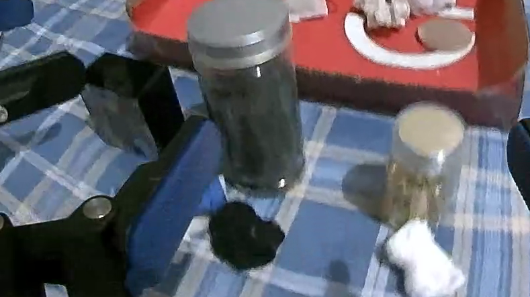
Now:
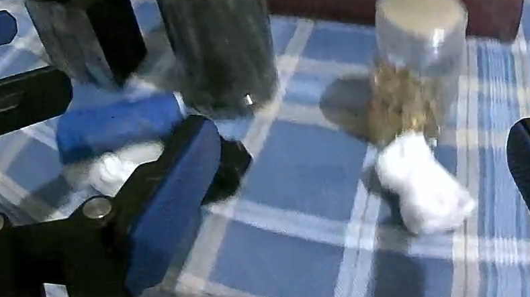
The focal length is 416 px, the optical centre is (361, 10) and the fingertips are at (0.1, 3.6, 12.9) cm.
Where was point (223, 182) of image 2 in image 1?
[262, 253]
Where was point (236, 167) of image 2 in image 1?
[271, 243]
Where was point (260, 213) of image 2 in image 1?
[290, 278]
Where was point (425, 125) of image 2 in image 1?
[428, 214]
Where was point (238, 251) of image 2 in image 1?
out of view
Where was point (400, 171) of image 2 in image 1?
[405, 251]
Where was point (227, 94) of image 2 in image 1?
[263, 178]
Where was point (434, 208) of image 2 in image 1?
[431, 282]
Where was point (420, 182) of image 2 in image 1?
[421, 261]
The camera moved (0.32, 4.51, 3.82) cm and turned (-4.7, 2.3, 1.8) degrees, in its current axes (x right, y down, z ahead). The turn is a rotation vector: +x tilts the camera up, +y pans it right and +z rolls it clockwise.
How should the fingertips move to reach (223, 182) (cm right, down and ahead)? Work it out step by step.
Match in image 1: (262, 253)
Lens distortion: too large to triangulate
Depth by eye ≈ 17.5 cm
Right of the camera ≈ -6.4 cm
Down from the camera ≈ 8.0 cm
Offset = (right, down, depth) - fingertips = (-6.4, 8.0, 17.5) - (0.1, 3.6, 12.9) = (-6.5, 4.4, 4.6) cm
Would the fingertips close on that exact spot? no
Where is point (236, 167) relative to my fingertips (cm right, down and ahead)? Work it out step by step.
Match in image 1: (271, 243)
Lens distortion: too large to triangulate
Depth by eye ≈ 18.2 cm
Right of the camera ≈ -6.0 cm
Down from the camera ≈ 7.5 cm
Offset = (right, down, depth) - fingertips = (-6.0, 7.5, 18.2) - (0.1, 3.6, 12.9) = (-6.1, 3.9, 5.3) cm
Would the fingertips close on that exact spot? no
